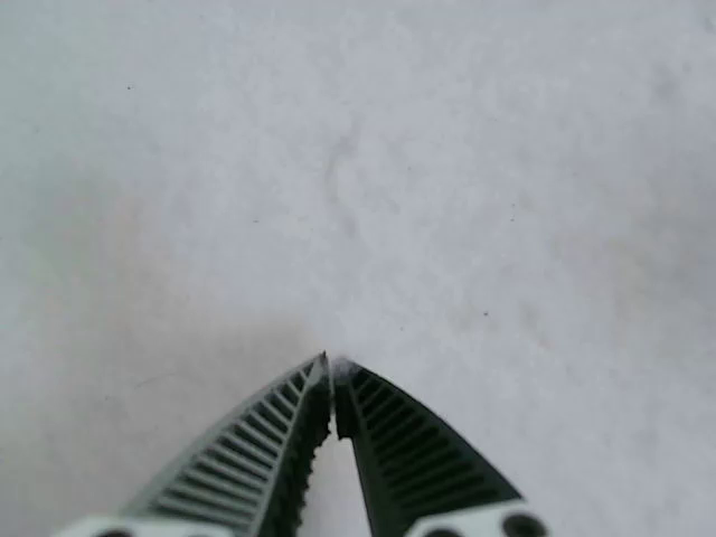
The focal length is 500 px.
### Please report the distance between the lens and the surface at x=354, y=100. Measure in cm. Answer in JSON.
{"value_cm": 17.1}

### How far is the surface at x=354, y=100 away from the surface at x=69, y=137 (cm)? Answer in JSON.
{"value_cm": 9.9}

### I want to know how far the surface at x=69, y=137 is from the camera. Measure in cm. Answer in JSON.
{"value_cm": 17.5}

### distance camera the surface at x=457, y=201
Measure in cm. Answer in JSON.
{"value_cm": 15.7}

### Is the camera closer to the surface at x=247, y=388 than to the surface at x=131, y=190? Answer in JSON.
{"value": true}

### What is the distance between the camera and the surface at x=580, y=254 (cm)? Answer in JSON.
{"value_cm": 14.9}

